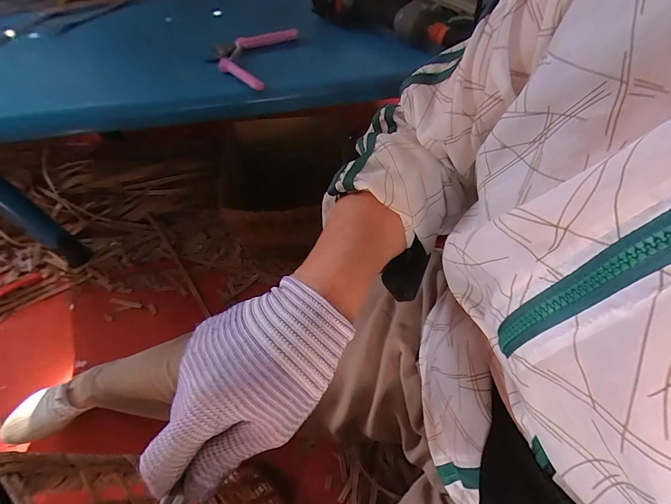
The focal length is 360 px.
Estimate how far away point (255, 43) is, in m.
0.527
